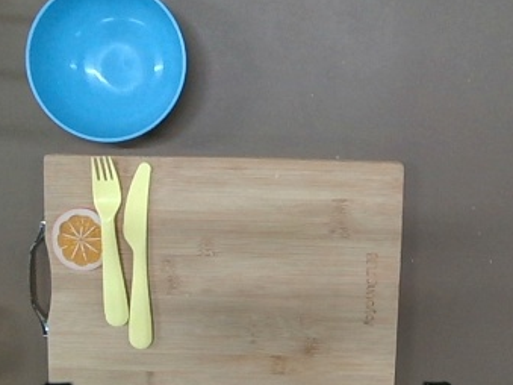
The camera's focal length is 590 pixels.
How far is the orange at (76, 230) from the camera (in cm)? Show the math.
Actual size: about 5.7 cm
Opposite edges: (76, 208), (76, 269)
Size in the image = 269 - 208 = 61 px
Depth = focal length * actual size / size in the image = 590 * 5.7 / 61 = 55.1 cm
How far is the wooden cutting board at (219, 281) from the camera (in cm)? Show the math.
Actual size: about 32.4 cm
Opposite edges: (51, 277), (397, 287)
Size in the image = sqrt((397 - 51)^2 + (287 - 277)^2) = 346 px
Depth = focal length * actual size / size in the image = 590 * 32.4 / 346 = 55.2 cm
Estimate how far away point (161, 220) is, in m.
0.54
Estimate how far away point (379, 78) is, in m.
0.54
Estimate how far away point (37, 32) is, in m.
0.49
